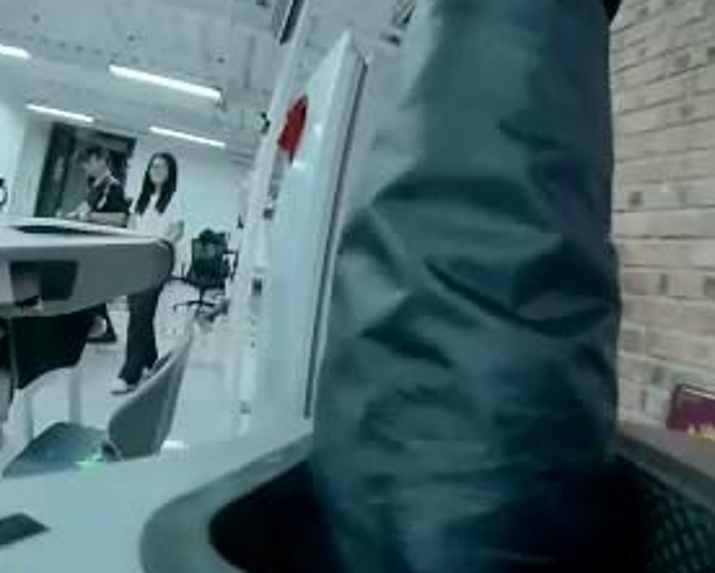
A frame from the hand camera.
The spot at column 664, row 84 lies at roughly 58.5 centimetres from the camera.
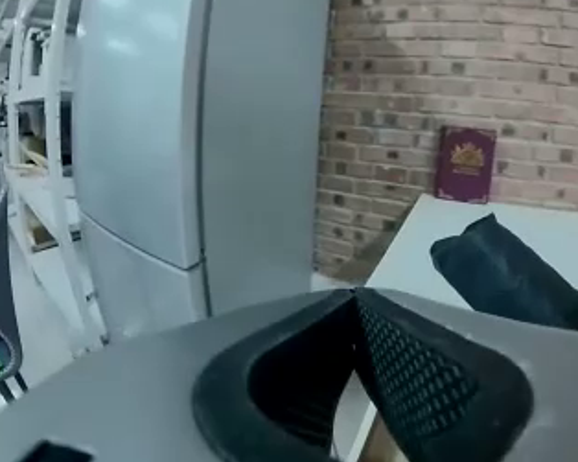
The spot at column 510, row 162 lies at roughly 64.4 centimetres from the camera.
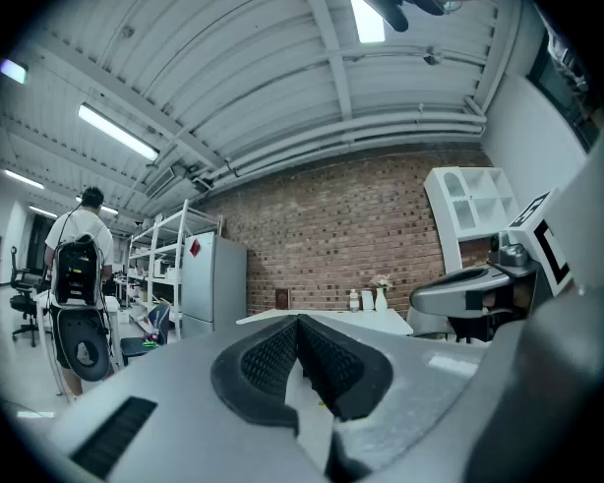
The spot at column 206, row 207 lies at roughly 243.6 centimetres from the camera.
